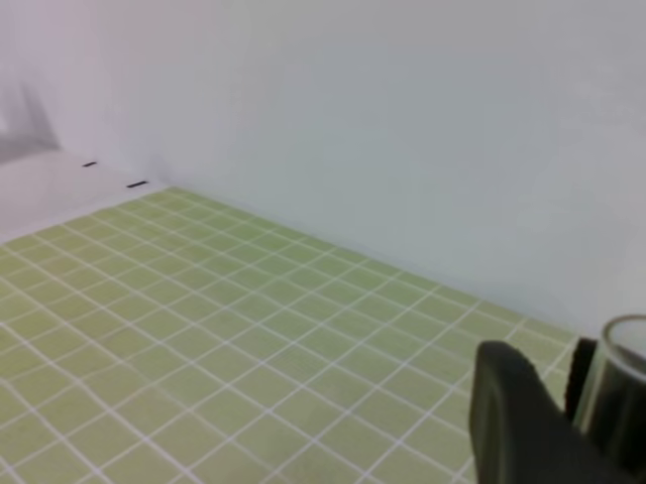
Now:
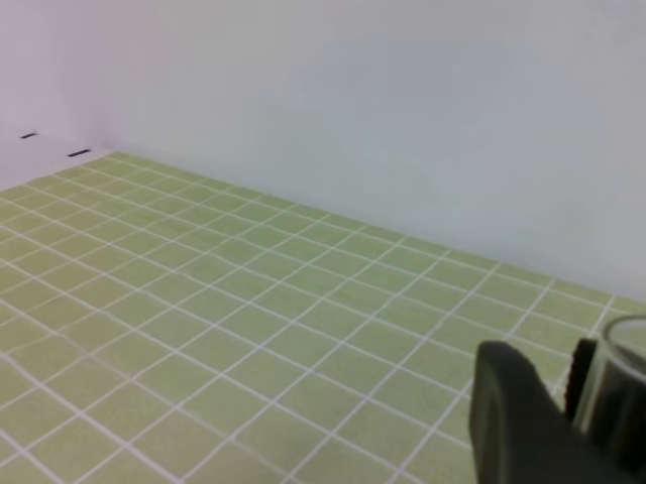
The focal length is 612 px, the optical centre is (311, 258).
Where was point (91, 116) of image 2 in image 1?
[150, 152]
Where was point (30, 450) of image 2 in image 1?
[103, 470]
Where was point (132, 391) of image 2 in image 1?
[190, 421]
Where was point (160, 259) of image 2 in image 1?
[213, 296]
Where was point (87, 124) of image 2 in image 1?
[146, 159]
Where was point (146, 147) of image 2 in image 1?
[200, 185]
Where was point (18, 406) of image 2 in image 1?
[92, 429]
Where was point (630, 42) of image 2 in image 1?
out of view
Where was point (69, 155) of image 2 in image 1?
[128, 186]
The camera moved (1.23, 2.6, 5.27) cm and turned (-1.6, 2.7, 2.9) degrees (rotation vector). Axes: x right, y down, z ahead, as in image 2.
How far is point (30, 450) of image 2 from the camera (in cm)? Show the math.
Same point in image 1: (103, 470)
Lens distortion: small
Without the rotation = (103, 470) rotated by (1.6, -2.7, -2.9) degrees = (83, 465)
Disparity in x = 83 - 30 = 53 px
Pixels from centre = 83 - 311 = -228 px
Depth = (focal length * move right - pixels from centre * move ahead) / disparity = (612 * 1.23 - (-228) * 5.27) / 53 = (752.76 - (-1201.56)) / 53 = 1954.32 / 53 = 36.9 cm
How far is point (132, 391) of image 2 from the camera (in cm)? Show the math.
Same point in image 1: (190, 421)
Lens distortion: small
Without the rotation = (190, 421) rotated by (1.6, -2.7, -2.9) degrees = (169, 411)
Disparity in x = 169 - 132 = 37 px
Pixels from centre = 169 - 311 = -142 px
Depth = (focal length * move right - pixels from centre * move ahead) / disparity = (612 * 1.23 - (-142) * 5.27) / 37 = (752.76 - (-748.34)) / 37 = 1501.1 / 37 = 40.6 cm
